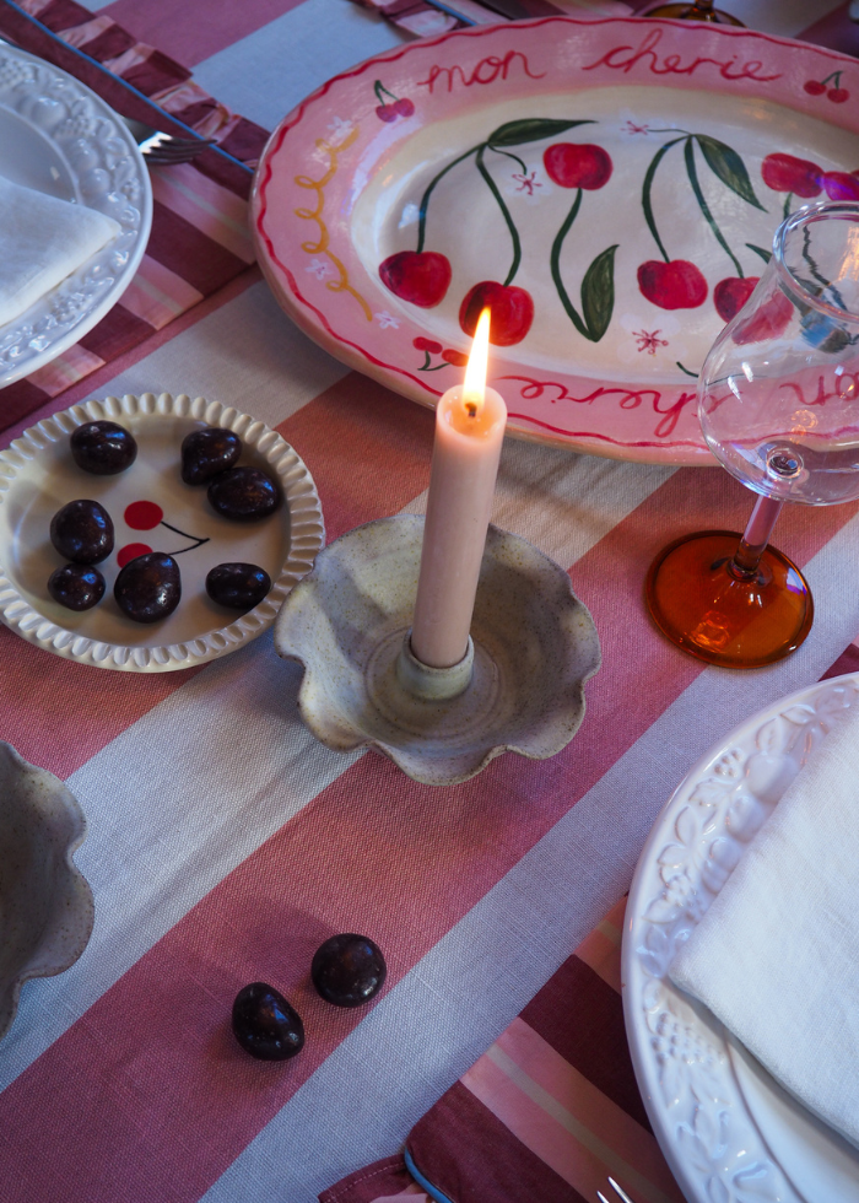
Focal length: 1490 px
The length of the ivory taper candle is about 11.9 cm.
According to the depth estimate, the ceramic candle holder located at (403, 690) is 55.8 cm from the camera.
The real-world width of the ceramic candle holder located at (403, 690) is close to 12.0 cm.
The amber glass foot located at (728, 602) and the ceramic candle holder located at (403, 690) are 14.4 cm apart.
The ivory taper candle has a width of 2.0 cm.
